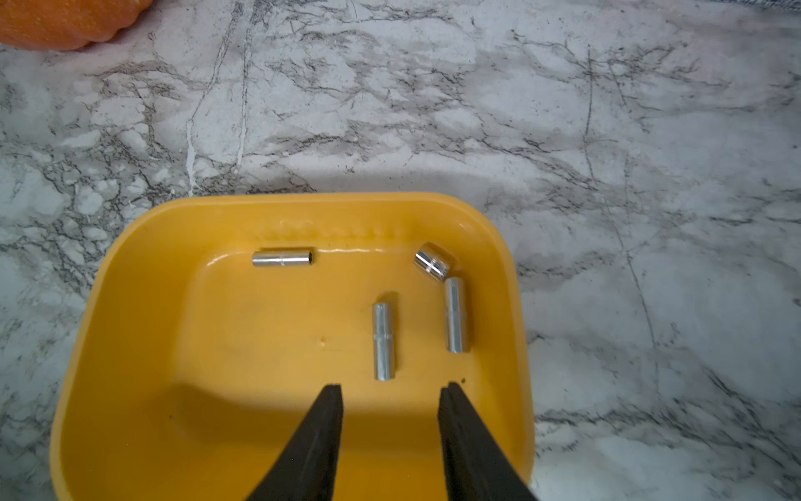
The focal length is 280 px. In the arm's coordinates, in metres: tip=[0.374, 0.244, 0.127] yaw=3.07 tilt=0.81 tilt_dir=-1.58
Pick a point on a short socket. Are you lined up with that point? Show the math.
Short socket: pixel (429, 259)
Spot straight below the gripper: (401, 377)
Offset right in the image: about 0.021 m
Offset up in the image: about 0.076 m
Image right, in the arm's axes = (cos(yaw), sin(yaw)) = (cos(3.07), sin(3.07)) = (-0.997, 0.072)
Image up, in the arm's axes = (-sin(yaw), cos(yaw)) = (-0.072, -0.997)
Move = offset right * image right + offset up * image up = 0.021 * (-0.997, 0.072) + 0.076 * (-0.072, -0.997) = (-0.026, -0.074) m
Target = tip + move = (0.374, 0.244) + (-0.026, -0.074) = (0.348, 0.170) m
Length of the move = sqrt((-0.026)^2 + (-0.074)^2) = 0.078 m
Lined up (within 0.02 m)? 0.078 >= 0.02, so no
